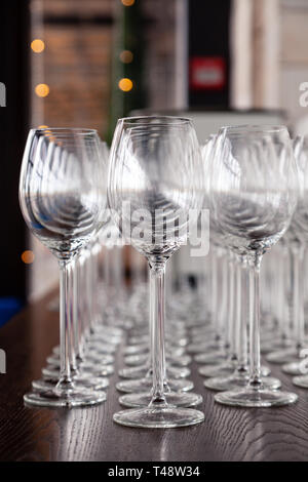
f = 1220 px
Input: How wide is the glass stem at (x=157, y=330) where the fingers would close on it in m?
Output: 0.009 m
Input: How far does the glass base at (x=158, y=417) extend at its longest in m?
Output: 0.065 m
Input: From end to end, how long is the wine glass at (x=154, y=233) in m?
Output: 0.228 m
